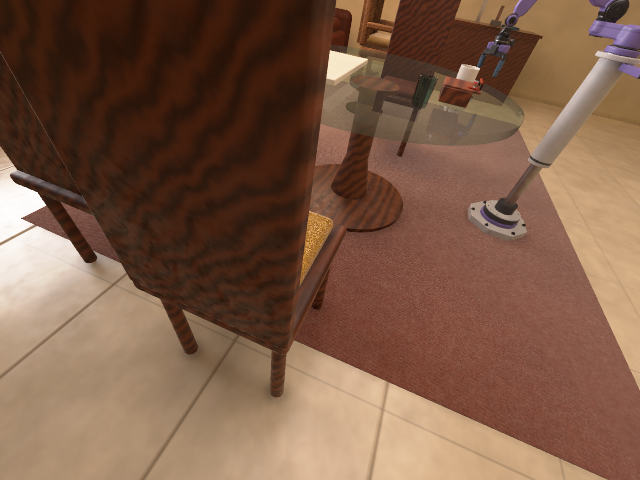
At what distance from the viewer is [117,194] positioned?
45.9 centimetres

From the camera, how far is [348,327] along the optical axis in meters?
1.166

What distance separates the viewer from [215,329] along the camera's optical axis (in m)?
1.089

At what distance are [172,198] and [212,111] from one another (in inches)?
6.98

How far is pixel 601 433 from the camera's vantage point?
3.257 feet

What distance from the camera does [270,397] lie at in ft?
3.091

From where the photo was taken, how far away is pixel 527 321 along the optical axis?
4.303 ft

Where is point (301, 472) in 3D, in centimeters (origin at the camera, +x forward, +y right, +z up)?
(81.1, -5.5, -69.2)

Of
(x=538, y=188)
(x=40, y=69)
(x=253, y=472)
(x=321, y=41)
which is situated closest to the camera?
(x=321, y=41)

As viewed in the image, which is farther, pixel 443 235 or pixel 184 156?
pixel 443 235

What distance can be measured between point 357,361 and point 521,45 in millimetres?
4813

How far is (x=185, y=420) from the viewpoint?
86.5 cm

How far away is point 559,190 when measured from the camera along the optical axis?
2.375 metres

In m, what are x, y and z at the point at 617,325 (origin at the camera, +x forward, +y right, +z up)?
(1.372, 1.497, -0.430)

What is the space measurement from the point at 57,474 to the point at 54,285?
2.338 ft

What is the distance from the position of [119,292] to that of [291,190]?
119.6cm

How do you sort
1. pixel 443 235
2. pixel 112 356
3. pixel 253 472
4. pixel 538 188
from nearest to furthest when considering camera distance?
pixel 253 472 → pixel 112 356 → pixel 443 235 → pixel 538 188

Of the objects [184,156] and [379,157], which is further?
[379,157]

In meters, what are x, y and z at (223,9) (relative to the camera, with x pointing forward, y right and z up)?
(0.226, -0.080, 0.191)

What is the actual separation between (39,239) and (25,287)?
0.967 feet

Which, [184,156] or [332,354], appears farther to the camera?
[332,354]

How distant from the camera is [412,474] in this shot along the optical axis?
0.842 m

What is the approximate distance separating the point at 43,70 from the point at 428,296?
1421 mm
